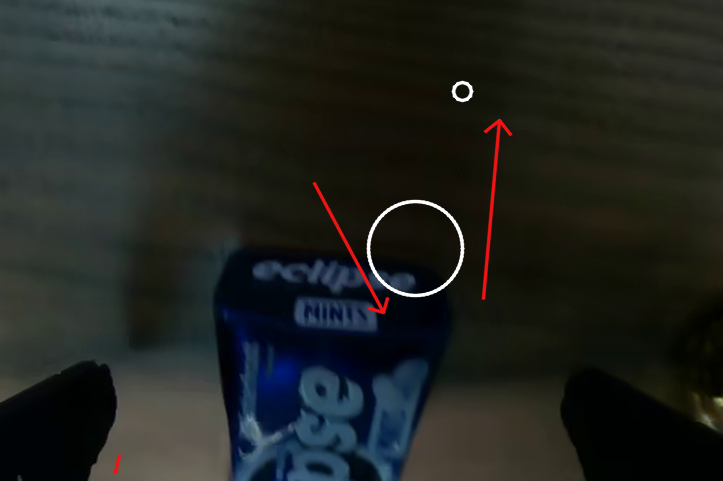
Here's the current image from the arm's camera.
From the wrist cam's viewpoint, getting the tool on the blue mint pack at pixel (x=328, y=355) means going up.
